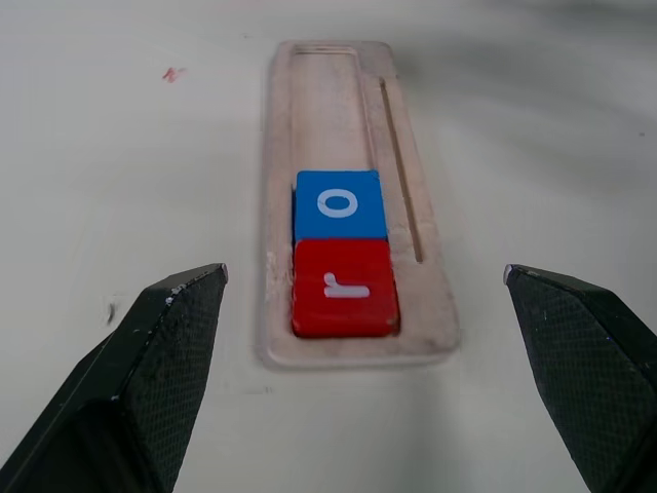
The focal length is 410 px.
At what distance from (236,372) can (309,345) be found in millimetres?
22

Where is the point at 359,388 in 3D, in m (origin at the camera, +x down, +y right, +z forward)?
(0.040, 0.008, 0.114)

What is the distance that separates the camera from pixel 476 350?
121mm

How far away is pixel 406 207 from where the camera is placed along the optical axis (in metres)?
0.149

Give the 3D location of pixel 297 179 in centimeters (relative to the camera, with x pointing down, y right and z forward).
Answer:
(-2.5, -1.2, 14.7)

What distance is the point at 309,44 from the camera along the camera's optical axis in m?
0.201

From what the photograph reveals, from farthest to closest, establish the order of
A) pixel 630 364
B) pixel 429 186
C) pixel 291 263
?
pixel 429 186 > pixel 291 263 > pixel 630 364

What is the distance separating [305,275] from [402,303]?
0.103 ft

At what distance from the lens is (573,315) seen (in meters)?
0.075

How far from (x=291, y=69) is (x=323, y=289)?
11.8 cm

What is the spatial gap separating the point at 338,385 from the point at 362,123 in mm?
106

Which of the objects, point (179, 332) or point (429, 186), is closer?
point (179, 332)

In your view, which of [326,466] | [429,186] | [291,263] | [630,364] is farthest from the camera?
[429,186]

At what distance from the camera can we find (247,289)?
127 millimetres

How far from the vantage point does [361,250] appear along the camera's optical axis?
5.09 inches

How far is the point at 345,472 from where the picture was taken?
3.97 inches

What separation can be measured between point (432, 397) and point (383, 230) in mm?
53

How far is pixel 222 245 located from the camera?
0.134 meters

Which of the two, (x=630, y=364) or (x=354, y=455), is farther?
(x=354, y=455)

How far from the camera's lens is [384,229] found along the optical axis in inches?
5.29

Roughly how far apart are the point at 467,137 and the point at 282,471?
0.480 ft

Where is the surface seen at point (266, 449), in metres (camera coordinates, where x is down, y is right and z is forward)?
(0.051, -0.016, 0.102)

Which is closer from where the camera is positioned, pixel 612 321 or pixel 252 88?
pixel 612 321
